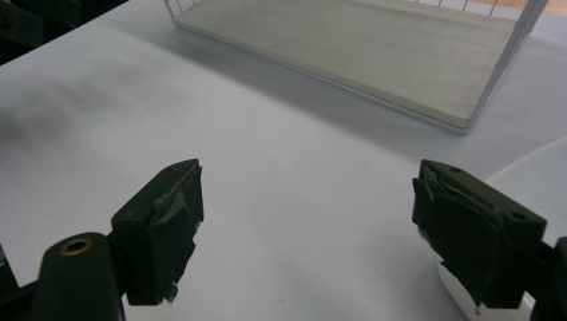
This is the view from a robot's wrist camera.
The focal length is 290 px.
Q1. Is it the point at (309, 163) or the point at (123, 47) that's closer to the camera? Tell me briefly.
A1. I'd say the point at (309, 163).

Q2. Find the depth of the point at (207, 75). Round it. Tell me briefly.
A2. 0.33 meters or so.

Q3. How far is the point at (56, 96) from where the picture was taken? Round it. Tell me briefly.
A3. 0.35 meters or so.

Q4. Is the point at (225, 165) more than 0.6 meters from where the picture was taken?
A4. Nope.

